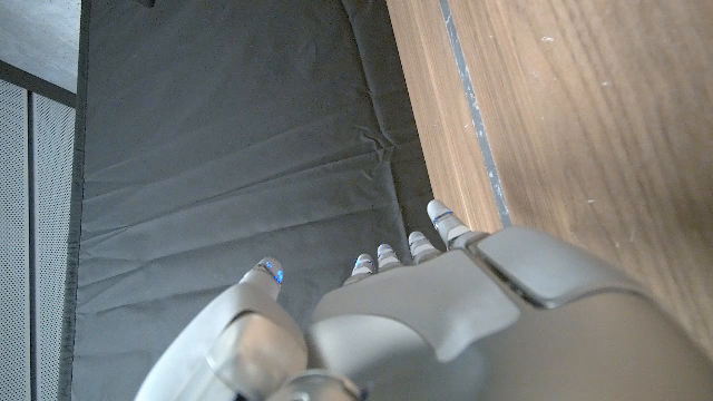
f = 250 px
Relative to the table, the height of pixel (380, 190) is 99 mm.
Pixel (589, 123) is 0 mm above the table.
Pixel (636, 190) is 0 mm above the table.
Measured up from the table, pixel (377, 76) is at 54 mm.
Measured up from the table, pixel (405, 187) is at 51 mm.
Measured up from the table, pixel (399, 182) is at 59 mm.
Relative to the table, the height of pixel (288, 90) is 251 mm.
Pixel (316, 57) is 176 mm above the table.
